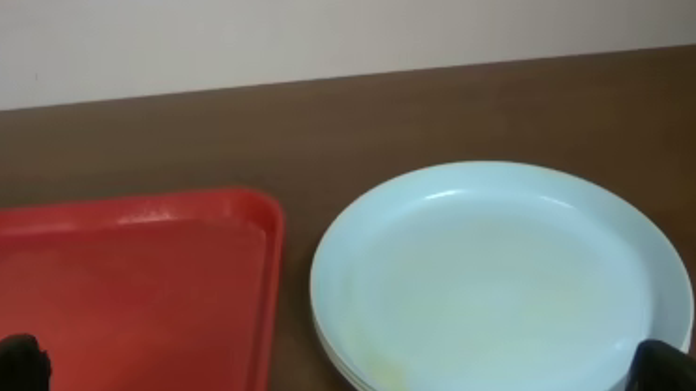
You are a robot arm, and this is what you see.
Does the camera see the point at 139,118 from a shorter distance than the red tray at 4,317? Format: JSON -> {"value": false}
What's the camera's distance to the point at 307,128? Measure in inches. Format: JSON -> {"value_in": 20.8}
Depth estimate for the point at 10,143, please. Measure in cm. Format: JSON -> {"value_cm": 56.8}
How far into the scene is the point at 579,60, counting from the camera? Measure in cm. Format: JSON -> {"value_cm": 59.4}
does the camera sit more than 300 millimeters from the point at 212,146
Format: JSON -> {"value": true}
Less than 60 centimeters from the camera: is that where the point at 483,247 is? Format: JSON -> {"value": true}
